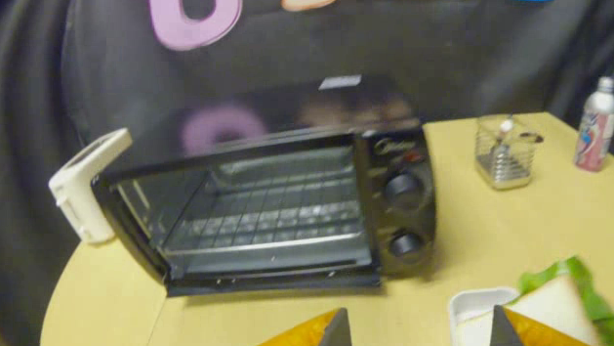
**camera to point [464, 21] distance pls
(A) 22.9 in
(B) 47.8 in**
A

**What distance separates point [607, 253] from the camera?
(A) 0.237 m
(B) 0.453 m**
A

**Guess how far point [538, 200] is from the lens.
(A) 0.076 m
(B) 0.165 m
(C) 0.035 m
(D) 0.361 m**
D

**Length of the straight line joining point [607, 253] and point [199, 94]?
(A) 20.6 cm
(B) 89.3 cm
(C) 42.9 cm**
B

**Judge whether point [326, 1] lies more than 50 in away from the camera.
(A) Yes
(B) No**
B

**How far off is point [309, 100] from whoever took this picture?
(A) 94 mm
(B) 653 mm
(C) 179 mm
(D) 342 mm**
D

